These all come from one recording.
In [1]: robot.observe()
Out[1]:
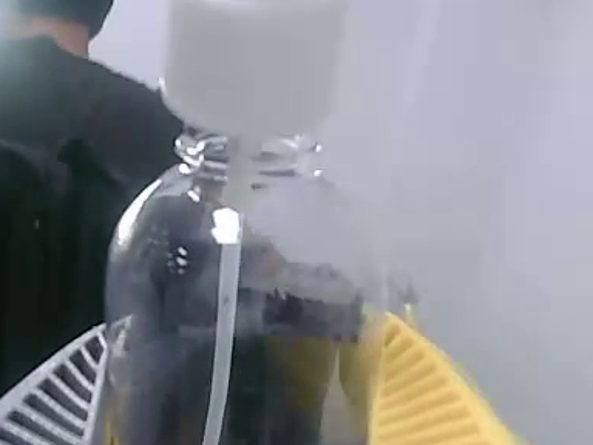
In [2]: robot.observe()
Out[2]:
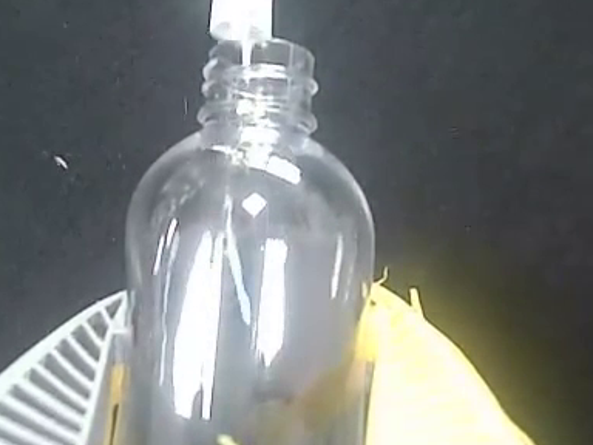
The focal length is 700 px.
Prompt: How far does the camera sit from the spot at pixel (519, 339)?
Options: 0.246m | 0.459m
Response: 0.246m

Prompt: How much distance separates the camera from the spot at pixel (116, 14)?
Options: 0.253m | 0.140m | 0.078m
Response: 0.253m

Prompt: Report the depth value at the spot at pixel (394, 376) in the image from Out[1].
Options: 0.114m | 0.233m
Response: 0.114m

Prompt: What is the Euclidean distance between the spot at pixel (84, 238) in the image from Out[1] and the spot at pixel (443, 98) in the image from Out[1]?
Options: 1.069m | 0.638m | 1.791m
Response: 1.069m

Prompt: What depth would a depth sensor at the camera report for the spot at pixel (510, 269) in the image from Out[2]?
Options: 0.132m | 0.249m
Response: 0.249m

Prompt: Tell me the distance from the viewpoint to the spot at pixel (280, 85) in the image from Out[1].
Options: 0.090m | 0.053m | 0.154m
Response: 0.090m

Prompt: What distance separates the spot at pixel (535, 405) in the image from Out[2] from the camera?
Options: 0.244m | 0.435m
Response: 0.244m

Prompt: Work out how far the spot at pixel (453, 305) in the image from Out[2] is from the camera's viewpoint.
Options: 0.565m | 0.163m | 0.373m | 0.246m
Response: 0.246m

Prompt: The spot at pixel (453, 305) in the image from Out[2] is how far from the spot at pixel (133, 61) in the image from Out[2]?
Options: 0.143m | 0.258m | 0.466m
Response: 0.143m

